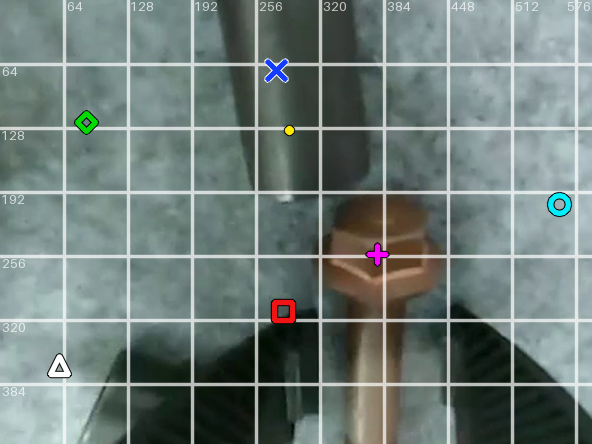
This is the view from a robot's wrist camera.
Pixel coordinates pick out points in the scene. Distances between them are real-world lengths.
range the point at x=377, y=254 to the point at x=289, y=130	2.3cm.
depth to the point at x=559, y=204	10.9cm.
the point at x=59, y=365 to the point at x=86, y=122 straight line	4.8cm.
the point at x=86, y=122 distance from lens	10.7cm.
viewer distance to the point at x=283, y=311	12.0cm.
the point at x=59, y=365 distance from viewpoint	12.8cm.
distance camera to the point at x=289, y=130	8.9cm.
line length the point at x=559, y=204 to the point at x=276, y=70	5.4cm.
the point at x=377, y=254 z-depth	9.8cm.
